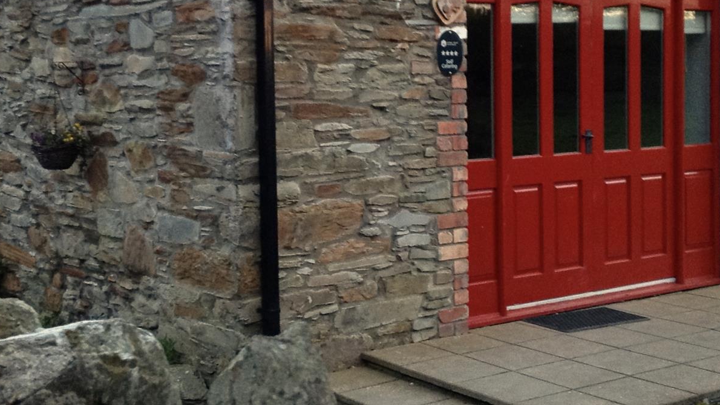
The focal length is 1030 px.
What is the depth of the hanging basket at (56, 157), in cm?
705.9
